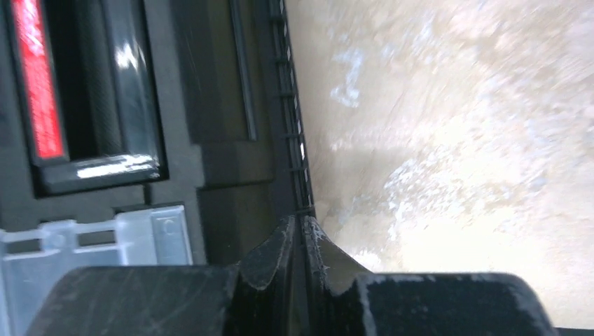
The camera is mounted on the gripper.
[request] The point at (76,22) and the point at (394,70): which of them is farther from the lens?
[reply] The point at (394,70)
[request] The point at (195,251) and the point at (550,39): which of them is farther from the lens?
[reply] The point at (550,39)
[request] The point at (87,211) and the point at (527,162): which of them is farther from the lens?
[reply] The point at (527,162)
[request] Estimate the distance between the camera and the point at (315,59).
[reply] 32.8 centimetres
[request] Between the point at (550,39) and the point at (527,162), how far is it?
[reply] 11.8 centimetres
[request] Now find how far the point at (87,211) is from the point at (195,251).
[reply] 5.9 centimetres
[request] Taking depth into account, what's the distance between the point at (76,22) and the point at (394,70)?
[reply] 26.7 centimetres
